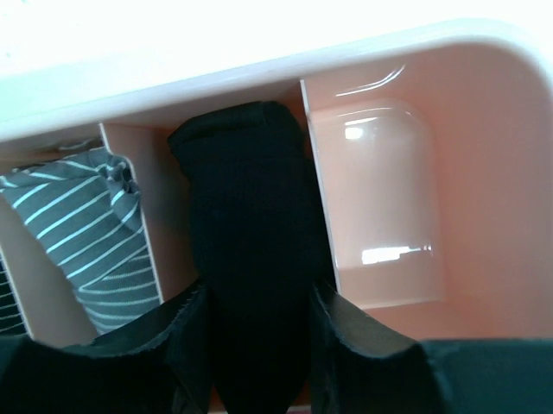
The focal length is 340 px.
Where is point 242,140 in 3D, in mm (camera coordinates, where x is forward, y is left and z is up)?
(110, 13, 23)

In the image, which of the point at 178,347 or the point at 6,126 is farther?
the point at 6,126

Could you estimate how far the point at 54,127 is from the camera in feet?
0.316

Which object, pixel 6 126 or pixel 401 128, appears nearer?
pixel 6 126

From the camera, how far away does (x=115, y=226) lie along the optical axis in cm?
12.2

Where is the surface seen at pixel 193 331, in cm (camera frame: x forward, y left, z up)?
(9.1, 2.4, -3.3)

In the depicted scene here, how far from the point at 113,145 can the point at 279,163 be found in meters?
0.052

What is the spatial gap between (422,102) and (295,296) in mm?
98

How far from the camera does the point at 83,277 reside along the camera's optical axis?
0.130m

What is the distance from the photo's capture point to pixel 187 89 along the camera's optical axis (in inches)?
3.51

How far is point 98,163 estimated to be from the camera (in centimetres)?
11.5

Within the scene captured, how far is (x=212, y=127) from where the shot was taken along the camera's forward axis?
0.359ft

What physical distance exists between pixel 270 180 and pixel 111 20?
0.123m

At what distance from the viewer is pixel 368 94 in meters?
0.142

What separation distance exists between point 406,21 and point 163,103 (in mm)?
117

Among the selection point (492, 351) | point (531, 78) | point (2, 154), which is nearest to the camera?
point (492, 351)

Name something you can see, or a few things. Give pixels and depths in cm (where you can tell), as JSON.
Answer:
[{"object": "striped underwear", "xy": [95, 242], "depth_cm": 12.4}, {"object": "tray", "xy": [484, 172]}, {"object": "black underwear", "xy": [251, 250], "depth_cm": 11.2}]

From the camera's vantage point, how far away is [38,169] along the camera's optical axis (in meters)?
0.114
